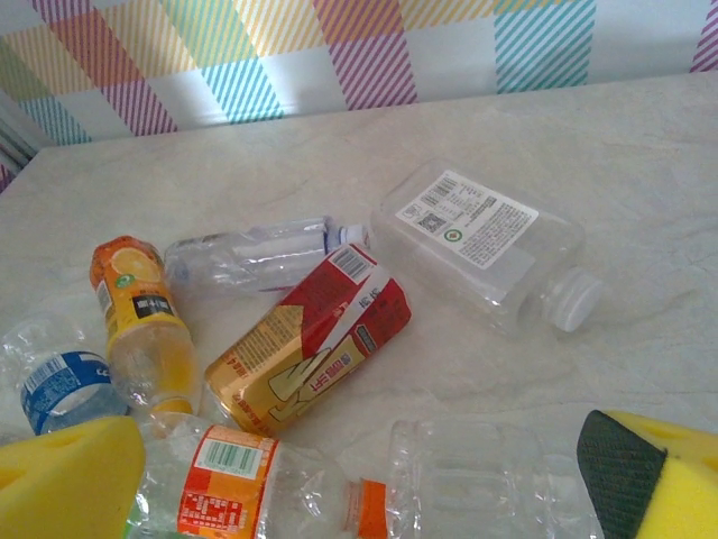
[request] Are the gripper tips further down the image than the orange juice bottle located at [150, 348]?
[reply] Yes
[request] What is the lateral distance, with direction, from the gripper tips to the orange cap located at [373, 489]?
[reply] Right 0.009 m
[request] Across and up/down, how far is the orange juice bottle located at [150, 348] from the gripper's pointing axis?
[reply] Left 0.156 m, down 0.127 m
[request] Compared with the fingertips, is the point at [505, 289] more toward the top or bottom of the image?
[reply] Top
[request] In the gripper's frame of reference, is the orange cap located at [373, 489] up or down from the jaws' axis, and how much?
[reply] Down 0.149 m
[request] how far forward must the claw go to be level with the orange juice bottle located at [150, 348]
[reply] 0.203 m
